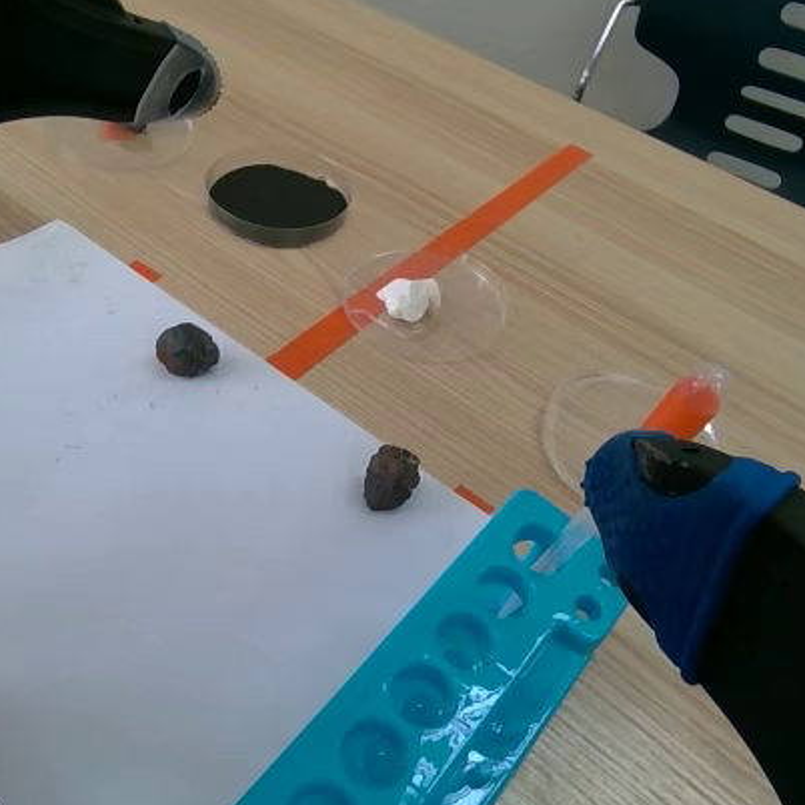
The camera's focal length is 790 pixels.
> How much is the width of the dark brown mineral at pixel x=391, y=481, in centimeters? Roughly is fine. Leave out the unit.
2
